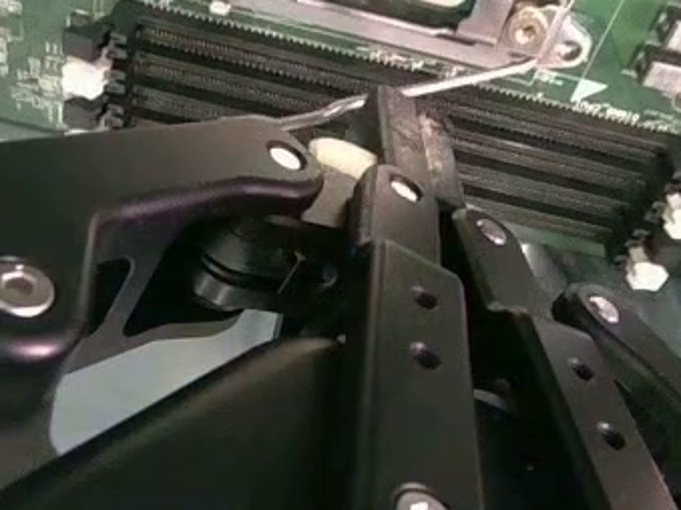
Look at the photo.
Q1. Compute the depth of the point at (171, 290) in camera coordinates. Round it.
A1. 0.11 m

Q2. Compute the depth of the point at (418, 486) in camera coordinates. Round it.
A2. 0.07 m

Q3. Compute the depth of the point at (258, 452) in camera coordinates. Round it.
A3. 0.07 m

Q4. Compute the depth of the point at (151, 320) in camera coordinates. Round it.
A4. 0.11 m

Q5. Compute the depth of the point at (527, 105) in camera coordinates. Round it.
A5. 0.19 m

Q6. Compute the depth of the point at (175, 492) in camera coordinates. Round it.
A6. 0.07 m

